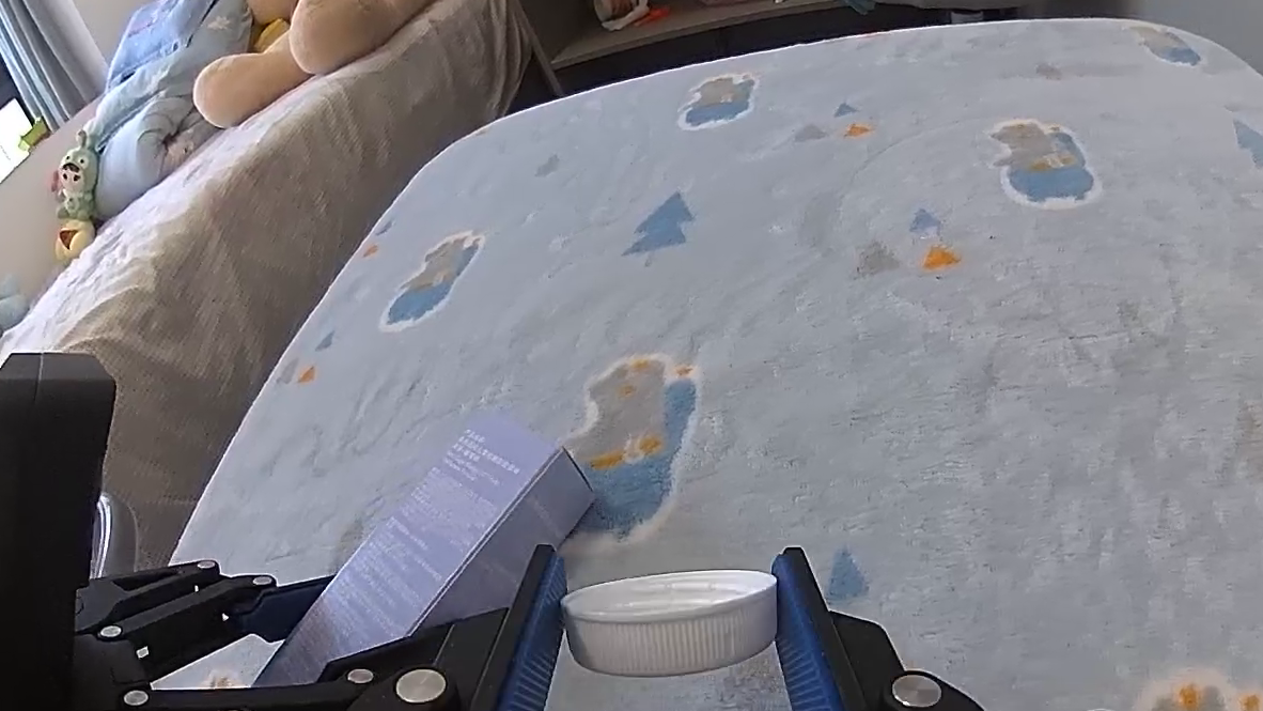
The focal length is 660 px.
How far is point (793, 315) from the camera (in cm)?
25.7
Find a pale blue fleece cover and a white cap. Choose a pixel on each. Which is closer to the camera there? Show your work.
Pale blue fleece cover: at (1097, 385), depth ≈ 18.9 cm
White cap: at (682, 621), depth ≈ 9.8 cm
Compare the depths: 9.8 < 18.9
Closer to the camera: white cap
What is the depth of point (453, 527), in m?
0.194
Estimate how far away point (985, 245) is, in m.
0.249
